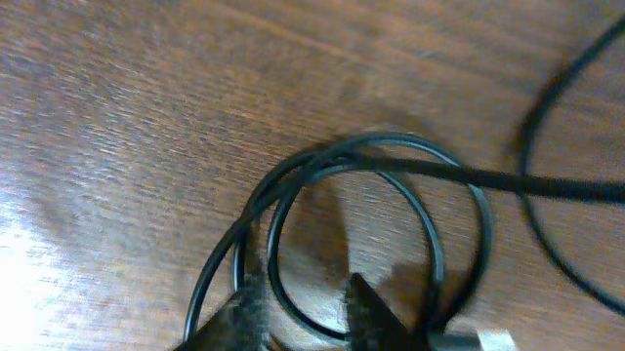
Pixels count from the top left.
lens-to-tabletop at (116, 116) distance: 9 cm
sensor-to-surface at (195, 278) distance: 10 cm
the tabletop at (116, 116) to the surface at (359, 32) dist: 7 cm
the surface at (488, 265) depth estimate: 11 cm
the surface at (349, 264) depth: 10 cm
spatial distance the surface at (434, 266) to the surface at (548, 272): 5 cm
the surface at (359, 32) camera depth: 9 cm
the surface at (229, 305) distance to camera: 7 cm
